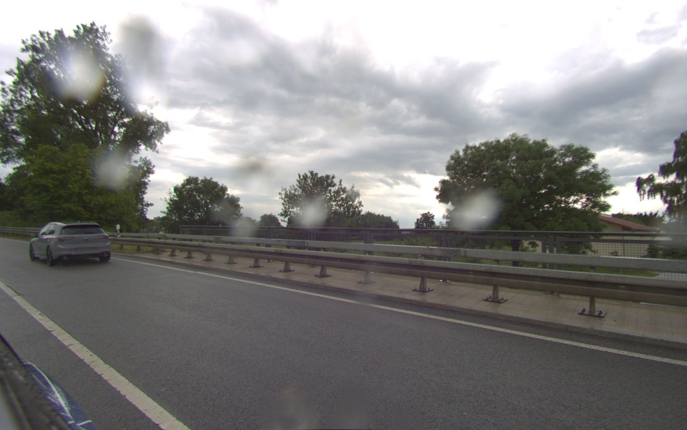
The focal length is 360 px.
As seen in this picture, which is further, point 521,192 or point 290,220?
point 290,220

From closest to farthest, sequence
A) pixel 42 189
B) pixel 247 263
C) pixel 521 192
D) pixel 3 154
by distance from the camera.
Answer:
1. pixel 247 263
2. pixel 521 192
3. pixel 42 189
4. pixel 3 154

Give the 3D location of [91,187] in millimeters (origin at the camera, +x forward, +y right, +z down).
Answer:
(34296, -23669, -2454)

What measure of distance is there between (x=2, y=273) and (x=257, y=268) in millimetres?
8131

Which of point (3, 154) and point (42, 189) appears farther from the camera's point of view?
point (3, 154)

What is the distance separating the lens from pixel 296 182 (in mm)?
38709

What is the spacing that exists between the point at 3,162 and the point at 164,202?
2078cm

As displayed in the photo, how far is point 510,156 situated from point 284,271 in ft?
64.9

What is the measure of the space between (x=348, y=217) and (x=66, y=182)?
27.1 meters

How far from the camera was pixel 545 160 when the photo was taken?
20920 mm

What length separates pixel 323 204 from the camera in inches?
1338

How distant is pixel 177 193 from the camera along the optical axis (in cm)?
5026

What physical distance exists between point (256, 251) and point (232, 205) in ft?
145

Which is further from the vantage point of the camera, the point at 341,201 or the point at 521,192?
the point at 341,201

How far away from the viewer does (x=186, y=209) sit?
49.4 metres

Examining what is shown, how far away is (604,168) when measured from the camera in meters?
20.9

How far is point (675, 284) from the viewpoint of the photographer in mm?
4292

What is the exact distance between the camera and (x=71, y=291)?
7.99 m

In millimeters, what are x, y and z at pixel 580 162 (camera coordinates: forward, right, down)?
(21003, 14228, -2938)

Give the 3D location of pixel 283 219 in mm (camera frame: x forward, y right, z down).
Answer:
(37692, -5795, 535)

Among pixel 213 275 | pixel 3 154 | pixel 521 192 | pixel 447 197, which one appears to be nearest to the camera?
pixel 213 275

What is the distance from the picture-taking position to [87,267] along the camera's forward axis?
1219 centimetres

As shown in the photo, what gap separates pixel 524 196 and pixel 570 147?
467 centimetres
